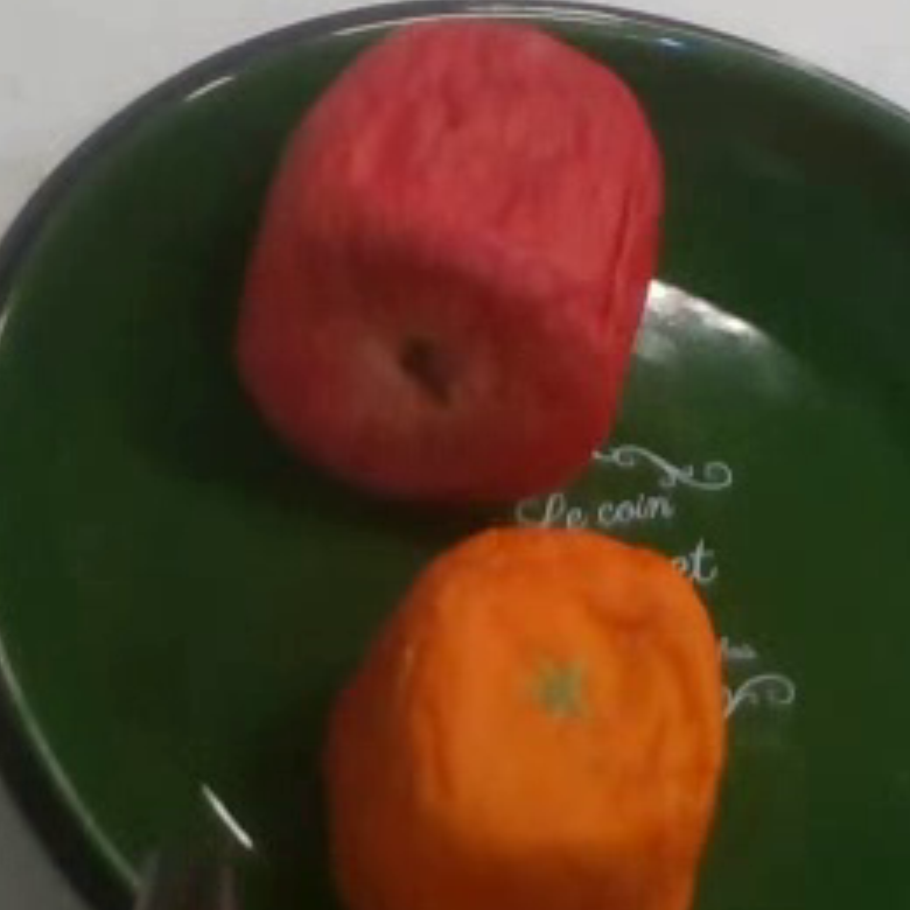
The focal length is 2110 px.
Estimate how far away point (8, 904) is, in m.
0.32
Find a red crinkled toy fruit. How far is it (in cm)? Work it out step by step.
Position in the image: (460, 222)
Edges: (389, 495), (517, 25)
Apparent span = √((517 - 389)² + (495 - 25)²) = 487 px
Real span ≈ 8.1 cm
Depth = focal length · real span / apparent span = 2110 · 8.1 / 487 = 35.1 cm
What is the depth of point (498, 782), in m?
0.29
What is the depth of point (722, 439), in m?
0.39
